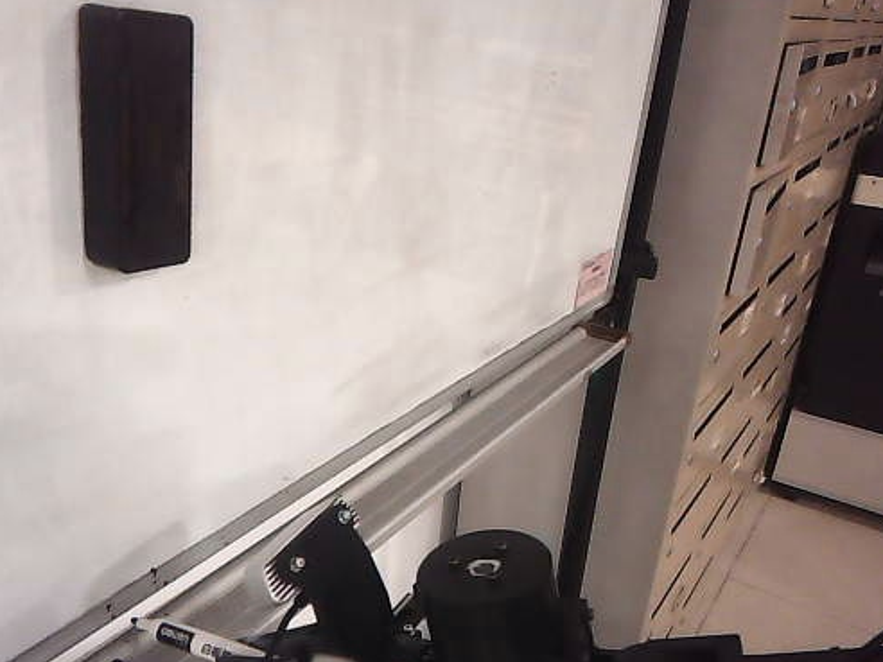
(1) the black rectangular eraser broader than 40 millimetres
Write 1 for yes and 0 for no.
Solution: 1
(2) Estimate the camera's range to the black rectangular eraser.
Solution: 396 millimetres
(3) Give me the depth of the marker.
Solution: 505 millimetres
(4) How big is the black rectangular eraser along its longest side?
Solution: 123 millimetres
